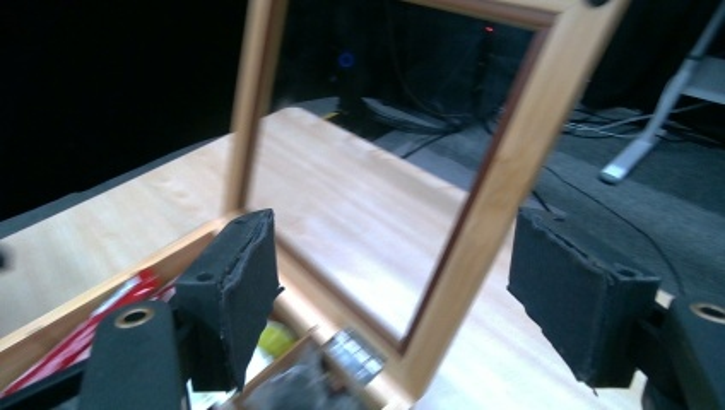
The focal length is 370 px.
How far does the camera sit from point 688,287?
42.9 in
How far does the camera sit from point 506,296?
13.9 in
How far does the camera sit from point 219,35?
57.2 in
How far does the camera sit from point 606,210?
52.5 in
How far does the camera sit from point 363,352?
9.4 in
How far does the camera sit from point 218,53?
58.6 in
